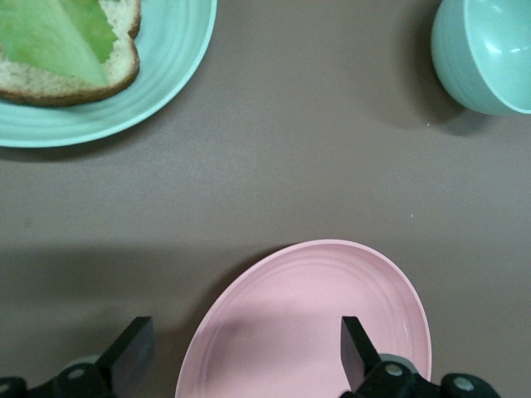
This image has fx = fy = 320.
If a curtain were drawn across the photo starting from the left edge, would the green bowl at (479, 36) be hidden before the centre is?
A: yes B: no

B: no

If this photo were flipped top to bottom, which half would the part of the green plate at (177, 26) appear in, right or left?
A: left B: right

A: left

